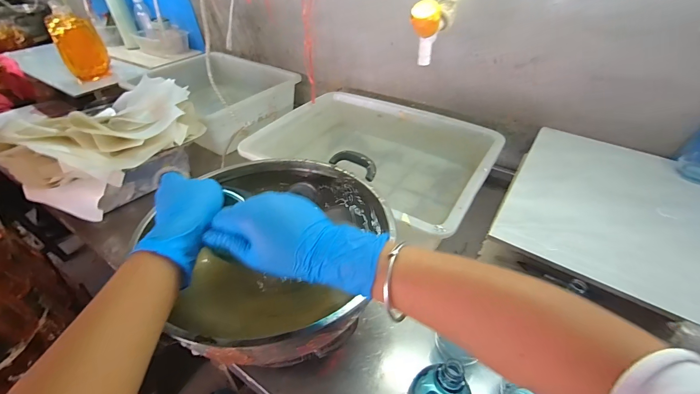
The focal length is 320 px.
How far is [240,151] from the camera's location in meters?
0.69

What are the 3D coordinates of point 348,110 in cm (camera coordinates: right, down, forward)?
(-0.5, -24.1, 88.4)

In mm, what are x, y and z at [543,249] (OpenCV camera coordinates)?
(289, 79, 474)

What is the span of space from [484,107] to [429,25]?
0.40 meters

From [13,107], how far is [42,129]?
1032 millimetres

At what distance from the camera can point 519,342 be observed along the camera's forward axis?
0.689 feet

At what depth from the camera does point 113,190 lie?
27.63 inches

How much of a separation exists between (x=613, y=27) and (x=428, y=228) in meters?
0.49

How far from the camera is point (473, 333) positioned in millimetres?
224

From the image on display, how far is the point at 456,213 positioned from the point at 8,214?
167.8cm

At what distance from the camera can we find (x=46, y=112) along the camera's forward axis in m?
1.27

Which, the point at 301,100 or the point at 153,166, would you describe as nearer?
the point at 153,166

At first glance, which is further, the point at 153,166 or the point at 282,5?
the point at 282,5

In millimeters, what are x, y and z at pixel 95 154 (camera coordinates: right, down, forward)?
(-505, -85, 627)

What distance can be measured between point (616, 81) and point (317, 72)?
2.484 ft

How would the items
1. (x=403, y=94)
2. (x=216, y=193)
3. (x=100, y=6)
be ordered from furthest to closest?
(x=100, y=6), (x=403, y=94), (x=216, y=193)

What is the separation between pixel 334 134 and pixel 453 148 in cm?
32.6

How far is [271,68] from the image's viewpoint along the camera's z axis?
43.84 inches

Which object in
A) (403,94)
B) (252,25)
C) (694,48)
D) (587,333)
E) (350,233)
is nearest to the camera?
(587,333)

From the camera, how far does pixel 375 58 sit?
0.86 m

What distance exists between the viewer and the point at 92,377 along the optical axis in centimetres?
20.1

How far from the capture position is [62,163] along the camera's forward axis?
1.884 ft

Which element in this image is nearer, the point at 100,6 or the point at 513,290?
the point at 513,290
